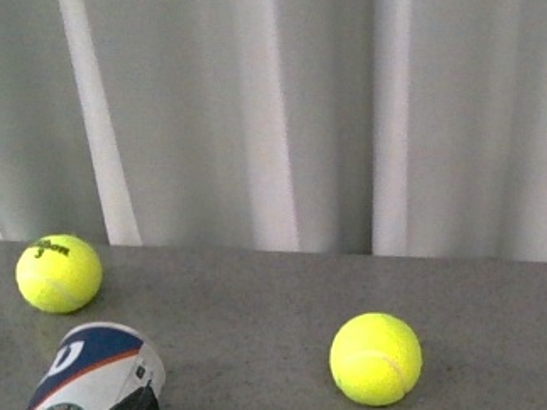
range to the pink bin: Not in view
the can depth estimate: 0.42m
